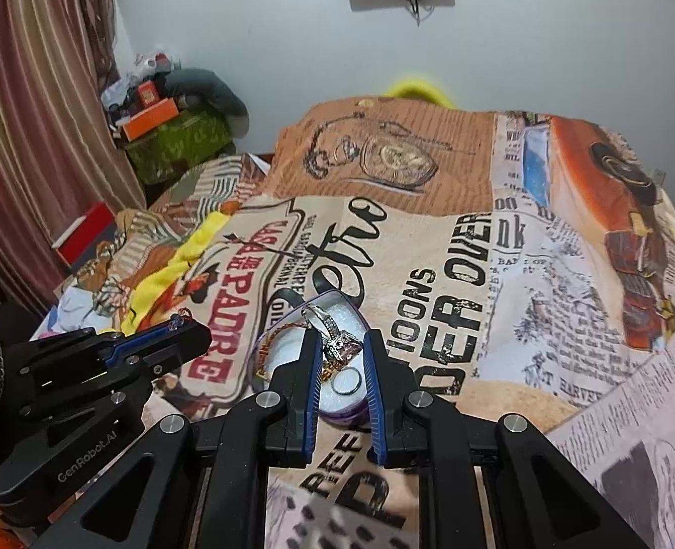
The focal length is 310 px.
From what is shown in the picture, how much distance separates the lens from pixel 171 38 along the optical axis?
1.20 m

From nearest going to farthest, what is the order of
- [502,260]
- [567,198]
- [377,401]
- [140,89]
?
[377,401], [502,260], [567,198], [140,89]

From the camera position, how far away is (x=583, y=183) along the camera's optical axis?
38.2cm

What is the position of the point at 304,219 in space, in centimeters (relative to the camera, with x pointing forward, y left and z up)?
(40.7, 4.3, 7.3)

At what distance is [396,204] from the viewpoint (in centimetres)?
39.8

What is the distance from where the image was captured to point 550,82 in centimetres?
81.9

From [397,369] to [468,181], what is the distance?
43.1 centimetres

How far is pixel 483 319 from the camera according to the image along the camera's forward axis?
0.760 ft

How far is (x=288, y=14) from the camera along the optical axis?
988mm

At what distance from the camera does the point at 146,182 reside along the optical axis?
4.790 ft

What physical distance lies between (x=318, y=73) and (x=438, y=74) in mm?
528

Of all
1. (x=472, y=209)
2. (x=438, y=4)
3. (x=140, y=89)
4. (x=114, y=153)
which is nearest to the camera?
(x=472, y=209)

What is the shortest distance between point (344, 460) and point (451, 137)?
1.842ft

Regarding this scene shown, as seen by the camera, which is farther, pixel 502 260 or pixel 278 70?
pixel 278 70

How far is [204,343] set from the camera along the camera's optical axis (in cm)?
15.5

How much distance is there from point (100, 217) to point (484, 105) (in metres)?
1.57

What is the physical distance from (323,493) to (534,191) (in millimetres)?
503

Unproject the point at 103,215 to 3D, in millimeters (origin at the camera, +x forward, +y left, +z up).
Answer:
(913, 884, 213)

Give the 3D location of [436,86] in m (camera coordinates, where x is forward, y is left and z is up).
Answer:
(1.049, -0.402, 0.756)

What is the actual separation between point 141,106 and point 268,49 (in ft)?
2.14

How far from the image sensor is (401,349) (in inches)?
9.31

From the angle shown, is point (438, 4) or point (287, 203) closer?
point (287, 203)

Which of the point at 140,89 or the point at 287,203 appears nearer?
the point at 287,203
